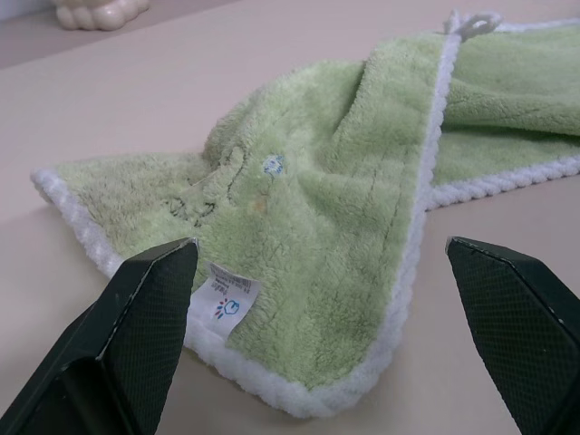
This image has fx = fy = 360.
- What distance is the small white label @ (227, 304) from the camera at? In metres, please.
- 0.132 m
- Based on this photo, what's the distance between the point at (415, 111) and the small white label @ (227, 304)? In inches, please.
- 5.1 in
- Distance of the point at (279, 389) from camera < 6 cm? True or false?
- false
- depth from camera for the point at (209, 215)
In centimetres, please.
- 15.1 cm
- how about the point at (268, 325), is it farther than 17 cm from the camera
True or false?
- false
